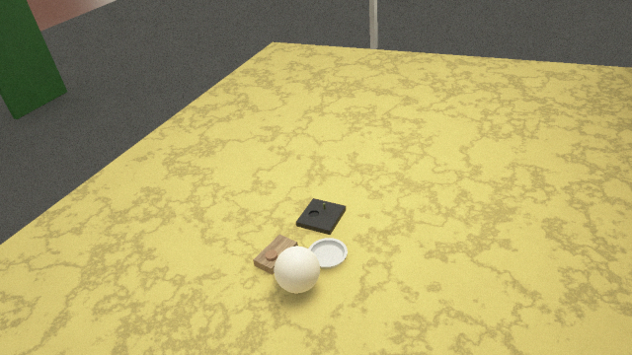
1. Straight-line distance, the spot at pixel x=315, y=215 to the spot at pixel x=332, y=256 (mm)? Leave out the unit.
102
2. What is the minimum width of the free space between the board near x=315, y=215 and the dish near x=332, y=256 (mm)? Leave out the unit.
17
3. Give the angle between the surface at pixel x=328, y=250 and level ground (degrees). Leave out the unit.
0
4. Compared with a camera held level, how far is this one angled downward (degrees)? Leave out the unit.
36
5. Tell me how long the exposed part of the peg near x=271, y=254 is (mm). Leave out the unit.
6
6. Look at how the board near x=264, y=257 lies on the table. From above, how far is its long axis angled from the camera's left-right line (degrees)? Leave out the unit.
54
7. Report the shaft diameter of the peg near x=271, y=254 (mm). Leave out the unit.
19
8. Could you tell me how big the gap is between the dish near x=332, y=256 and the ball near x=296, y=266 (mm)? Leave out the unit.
11
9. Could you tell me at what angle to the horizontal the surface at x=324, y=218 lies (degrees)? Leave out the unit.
1
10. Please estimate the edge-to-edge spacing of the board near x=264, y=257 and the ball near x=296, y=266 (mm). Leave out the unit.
18
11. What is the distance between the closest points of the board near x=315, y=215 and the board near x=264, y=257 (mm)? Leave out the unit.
40
